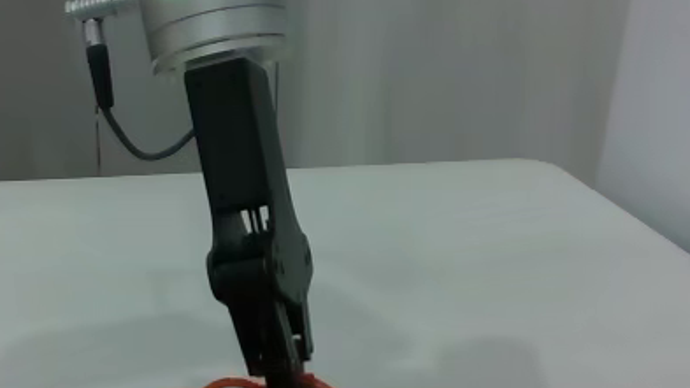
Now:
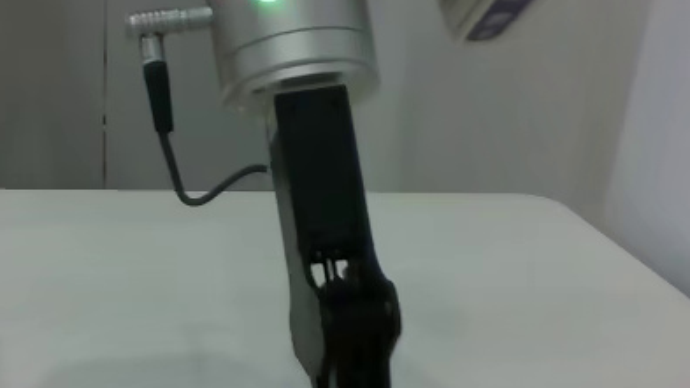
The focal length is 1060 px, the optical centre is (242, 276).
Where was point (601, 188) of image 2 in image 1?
[595, 147]
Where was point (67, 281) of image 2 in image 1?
[59, 269]
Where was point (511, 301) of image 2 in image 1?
[508, 264]
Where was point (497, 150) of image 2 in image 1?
[490, 115]
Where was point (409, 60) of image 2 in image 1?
[398, 30]
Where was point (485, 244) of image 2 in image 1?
[480, 210]
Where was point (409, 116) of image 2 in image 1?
[401, 86]
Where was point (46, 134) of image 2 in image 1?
[39, 125]
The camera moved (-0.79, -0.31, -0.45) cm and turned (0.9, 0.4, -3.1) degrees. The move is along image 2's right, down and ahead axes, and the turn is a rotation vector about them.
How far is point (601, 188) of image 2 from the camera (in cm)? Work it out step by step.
In image 1: (595, 147)
Lens distortion: small
With the camera's turn undone = (595, 147) rotated by (-0.9, -0.4, 3.1) degrees = (592, 183)
Disparity in x = 592 - 601 = -9 px, too small to triangulate
Depth by eye ≈ 86.6 cm
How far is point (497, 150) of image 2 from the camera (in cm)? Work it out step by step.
In image 1: (490, 115)
Lens distortion: small
With the camera's turn undone = (490, 115) rotated by (-0.9, -0.4, 3.1) degrees = (490, 146)
Disparity in x = 490 - 497 = -7 px, too small to triangulate
Depth by eye ≈ 103.9 cm
